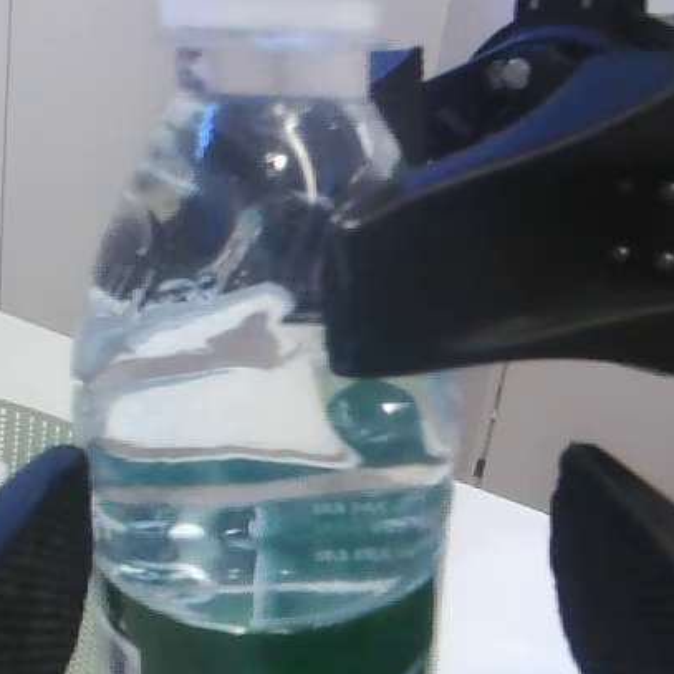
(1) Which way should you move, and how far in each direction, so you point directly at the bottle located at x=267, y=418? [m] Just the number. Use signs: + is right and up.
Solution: (-0.008, +0.014)
